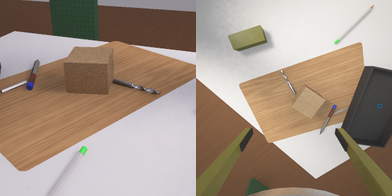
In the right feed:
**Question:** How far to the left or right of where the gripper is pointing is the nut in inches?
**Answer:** Right: 12.5 inches.

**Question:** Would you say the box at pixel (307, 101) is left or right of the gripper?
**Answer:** Right.

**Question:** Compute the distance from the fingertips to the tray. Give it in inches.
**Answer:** 15.1 inches.

